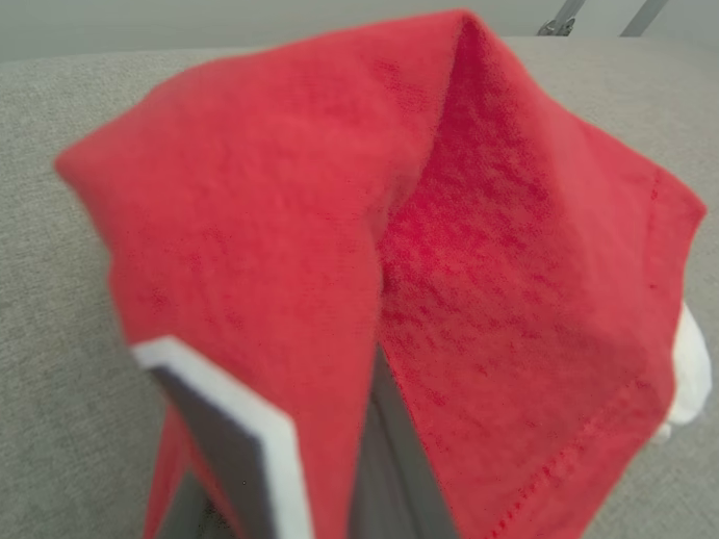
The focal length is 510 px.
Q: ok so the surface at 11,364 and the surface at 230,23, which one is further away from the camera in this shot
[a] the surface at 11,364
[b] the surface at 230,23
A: [b]
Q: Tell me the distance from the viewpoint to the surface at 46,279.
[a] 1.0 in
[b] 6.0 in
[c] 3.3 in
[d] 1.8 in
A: [b]
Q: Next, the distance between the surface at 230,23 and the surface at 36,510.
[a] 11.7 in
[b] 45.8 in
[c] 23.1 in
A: [c]
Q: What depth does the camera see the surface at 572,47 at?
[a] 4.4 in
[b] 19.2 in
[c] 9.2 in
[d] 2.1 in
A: [b]
